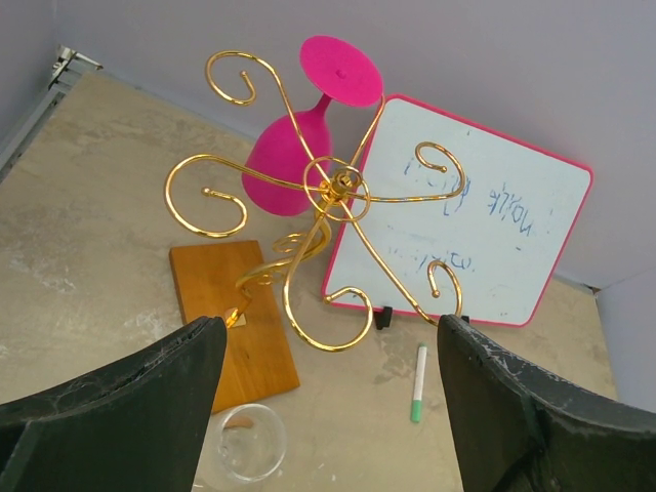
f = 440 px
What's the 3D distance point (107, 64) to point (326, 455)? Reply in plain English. Measured point to point, point (107, 64) and point (326, 455) are 644mm apart.
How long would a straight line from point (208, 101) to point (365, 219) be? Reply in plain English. Going straight from point (208, 101) to point (365, 219) covers 330mm.
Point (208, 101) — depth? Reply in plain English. The range from the camera to point (208, 101) is 713mm.
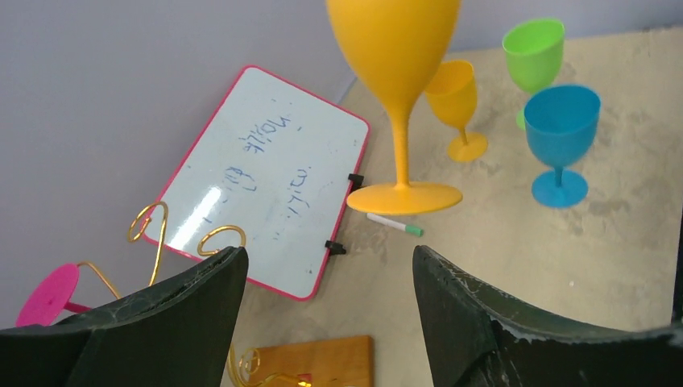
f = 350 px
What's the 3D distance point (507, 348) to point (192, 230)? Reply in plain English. Measured point to point, point (507, 348) and point (192, 230) are 568mm apart.
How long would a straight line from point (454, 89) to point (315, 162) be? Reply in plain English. Going straight from point (454, 89) to point (315, 162) covers 290mm.
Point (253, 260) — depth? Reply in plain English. The range from the camera to point (253, 260) is 577mm.
